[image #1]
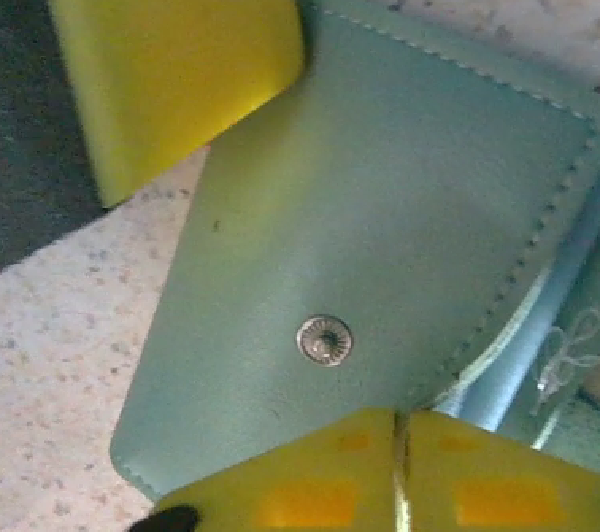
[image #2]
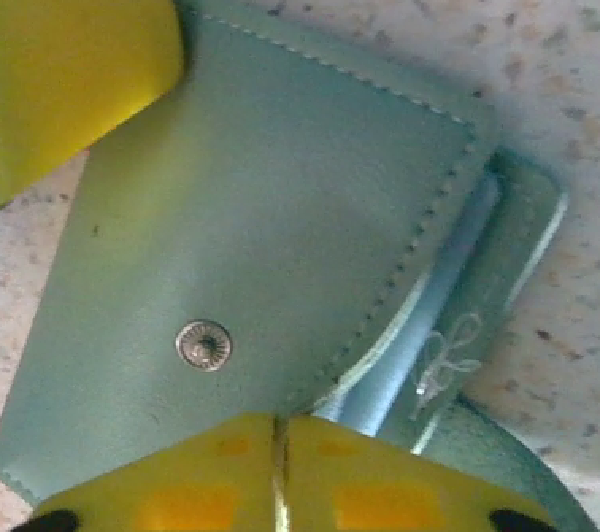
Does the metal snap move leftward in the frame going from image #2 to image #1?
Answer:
no
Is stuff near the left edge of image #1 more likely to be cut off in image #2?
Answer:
yes
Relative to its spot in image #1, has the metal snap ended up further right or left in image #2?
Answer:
left
